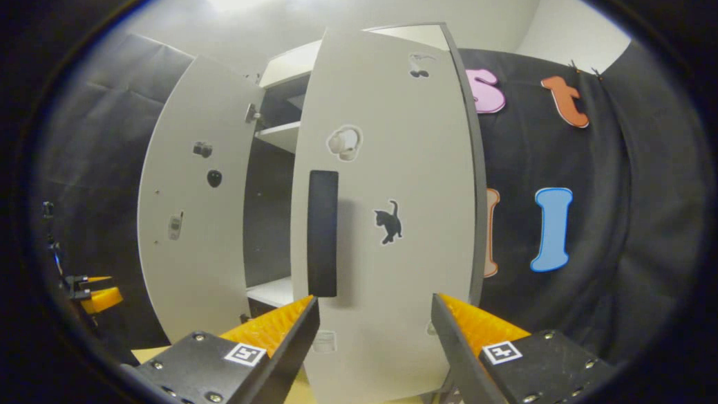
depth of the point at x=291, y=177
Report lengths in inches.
26.3
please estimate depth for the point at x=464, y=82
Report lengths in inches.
12.7
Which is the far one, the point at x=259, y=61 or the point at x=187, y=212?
point at x=259, y=61
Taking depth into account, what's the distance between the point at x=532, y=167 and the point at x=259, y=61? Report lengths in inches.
36.4
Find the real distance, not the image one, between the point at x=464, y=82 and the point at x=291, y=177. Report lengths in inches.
21.9
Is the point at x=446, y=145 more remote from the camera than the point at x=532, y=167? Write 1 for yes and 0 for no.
0
